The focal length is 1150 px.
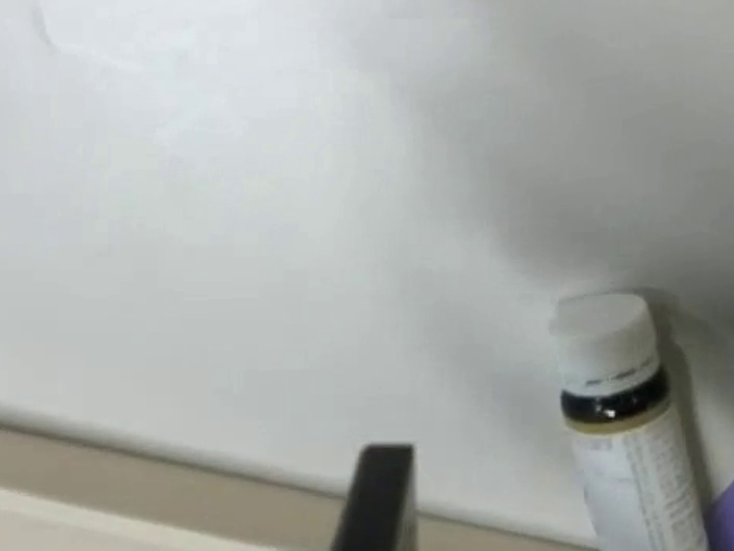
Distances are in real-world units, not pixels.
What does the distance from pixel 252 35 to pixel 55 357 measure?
0.086 m

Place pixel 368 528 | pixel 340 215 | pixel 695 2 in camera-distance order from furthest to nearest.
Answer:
pixel 340 215, pixel 695 2, pixel 368 528

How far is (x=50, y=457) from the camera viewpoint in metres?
0.263

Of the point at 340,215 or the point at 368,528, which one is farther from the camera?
the point at 340,215

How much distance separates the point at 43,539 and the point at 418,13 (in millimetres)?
153

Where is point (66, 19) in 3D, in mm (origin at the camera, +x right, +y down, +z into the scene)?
(-58, -50, 239)

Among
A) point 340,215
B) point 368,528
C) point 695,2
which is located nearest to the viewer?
point 368,528

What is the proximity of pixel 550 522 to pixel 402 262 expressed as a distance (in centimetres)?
7.3

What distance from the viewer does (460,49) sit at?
230 millimetres

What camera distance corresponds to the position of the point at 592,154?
0.234 metres

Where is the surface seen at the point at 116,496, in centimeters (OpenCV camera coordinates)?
(-5.3, 4.8, 25.4)

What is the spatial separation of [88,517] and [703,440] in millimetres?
135

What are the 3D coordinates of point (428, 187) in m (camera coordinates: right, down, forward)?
(0.013, -0.018, 0.241)

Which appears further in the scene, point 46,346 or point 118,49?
point 46,346

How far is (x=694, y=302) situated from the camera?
242 millimetres

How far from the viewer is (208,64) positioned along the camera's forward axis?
0.238m

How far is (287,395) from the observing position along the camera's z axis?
10.31 inches

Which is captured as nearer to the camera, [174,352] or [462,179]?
[462,179]

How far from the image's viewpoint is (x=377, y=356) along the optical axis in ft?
0.840

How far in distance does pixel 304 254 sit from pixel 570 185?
2.30 inches

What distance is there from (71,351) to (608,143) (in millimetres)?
126

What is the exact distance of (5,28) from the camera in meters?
0.241

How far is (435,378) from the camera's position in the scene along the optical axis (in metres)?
0.256
